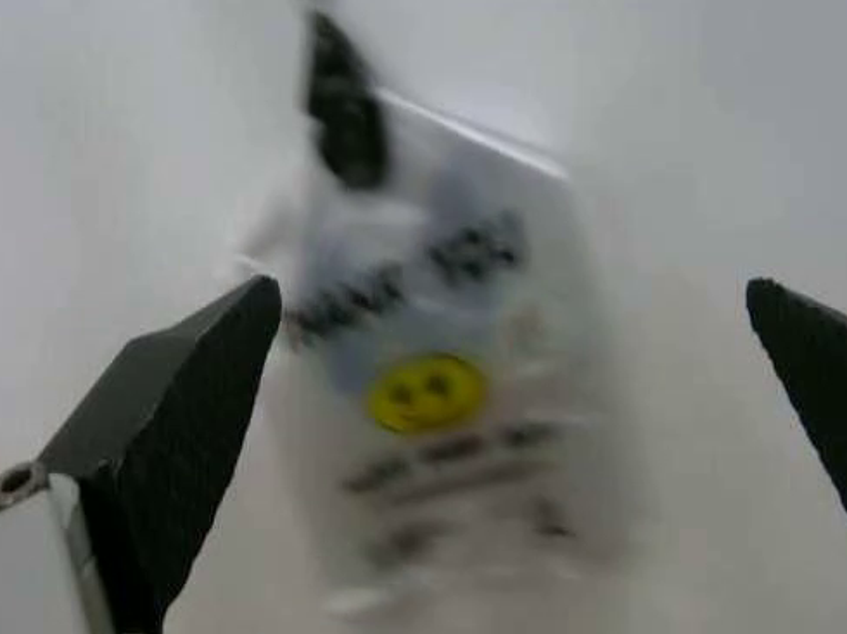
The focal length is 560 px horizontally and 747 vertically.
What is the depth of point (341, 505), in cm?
56.3
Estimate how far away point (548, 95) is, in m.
0.451
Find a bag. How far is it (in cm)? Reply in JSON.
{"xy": [441, 367], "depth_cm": 50.3}
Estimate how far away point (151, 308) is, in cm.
59.9
